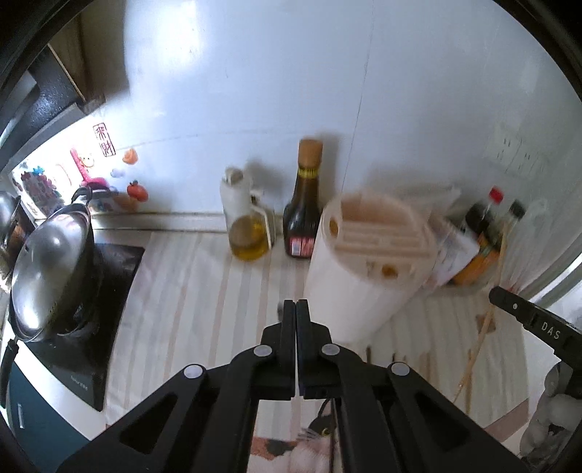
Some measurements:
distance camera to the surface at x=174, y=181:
373 millimetres
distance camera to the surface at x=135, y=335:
320 millimetres
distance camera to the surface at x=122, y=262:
408 millimetres
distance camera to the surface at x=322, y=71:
221 millimetres
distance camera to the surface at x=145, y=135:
284 millimetres
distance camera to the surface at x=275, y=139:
310 millimetres
